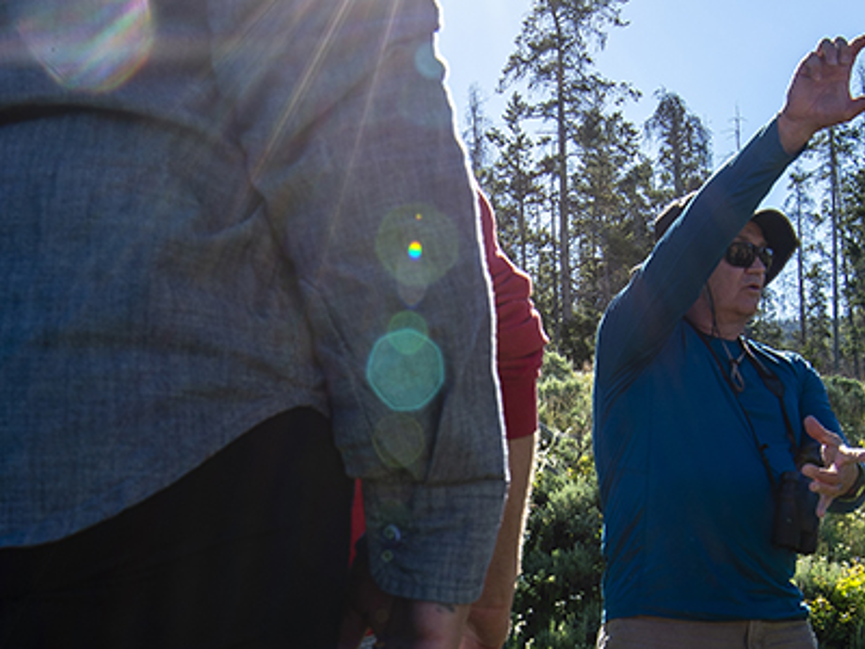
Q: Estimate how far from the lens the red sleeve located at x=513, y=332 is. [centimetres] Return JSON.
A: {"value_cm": 155.3}
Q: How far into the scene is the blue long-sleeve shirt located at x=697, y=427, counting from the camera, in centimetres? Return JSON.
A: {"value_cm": 217.9}
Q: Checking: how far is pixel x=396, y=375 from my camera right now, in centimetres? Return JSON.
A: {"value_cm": 100.7}
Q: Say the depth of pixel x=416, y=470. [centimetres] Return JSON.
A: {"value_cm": 101.4}
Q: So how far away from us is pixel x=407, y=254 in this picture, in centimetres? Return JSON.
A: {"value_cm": 100.9}
